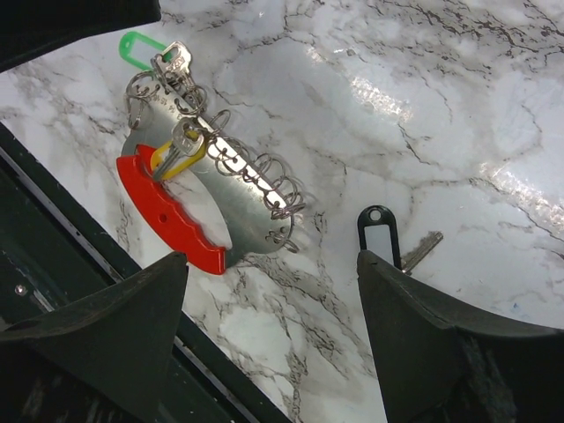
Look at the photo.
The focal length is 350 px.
Prompt: State which way the red curved tag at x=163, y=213 must move sideways for it to be horizontally centred in the photo.
Response: right

Prompt: Compared to the red curved tag, does the silver key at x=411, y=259 lie to the left or the right in this wrist-camera image?
Response: right

